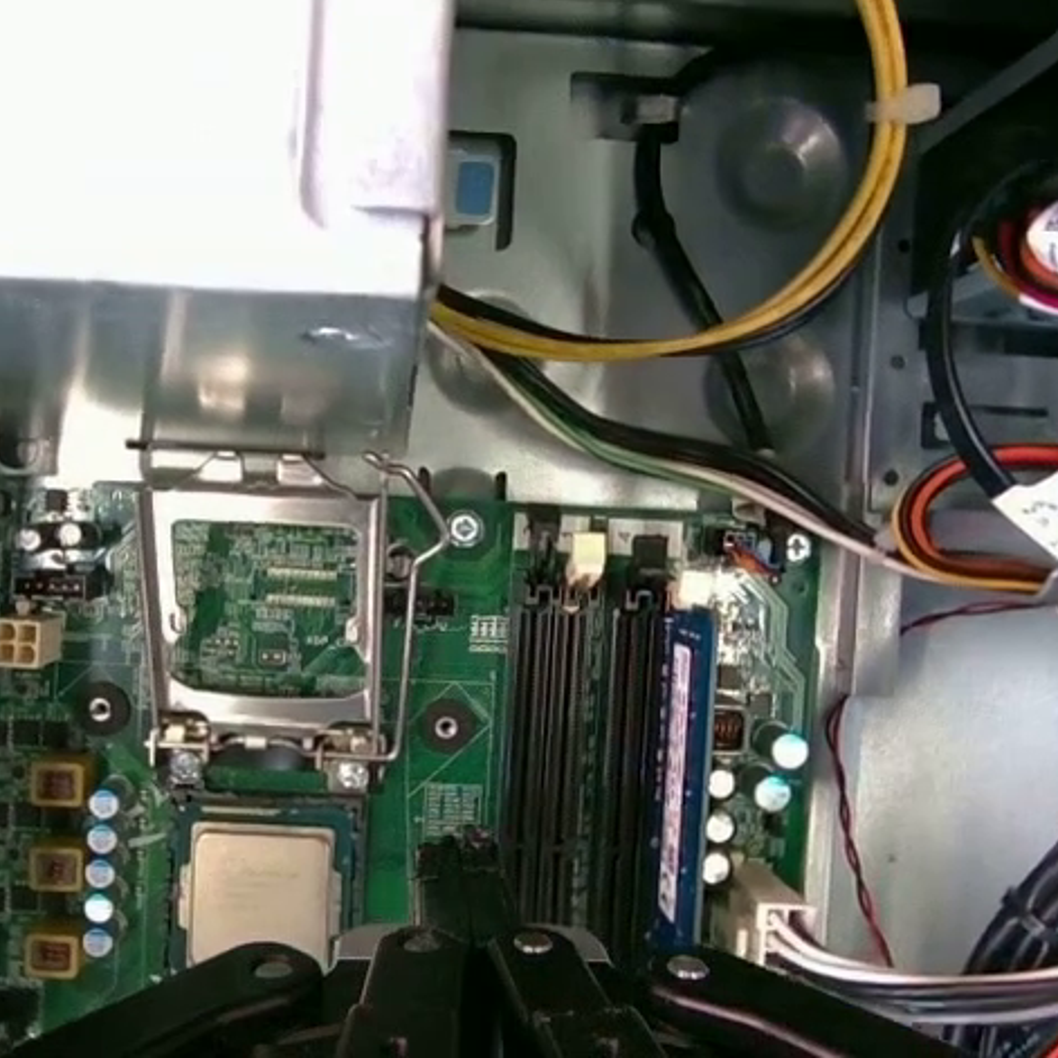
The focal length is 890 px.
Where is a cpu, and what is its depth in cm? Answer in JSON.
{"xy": [263, 897], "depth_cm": 18.9}
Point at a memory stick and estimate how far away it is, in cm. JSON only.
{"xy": [690, 746], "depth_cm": 16.8}
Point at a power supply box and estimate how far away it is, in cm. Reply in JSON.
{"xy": [30, 138], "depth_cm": 5.1}
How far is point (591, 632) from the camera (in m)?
0.193
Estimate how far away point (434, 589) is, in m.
0.193
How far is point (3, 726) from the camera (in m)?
0.193
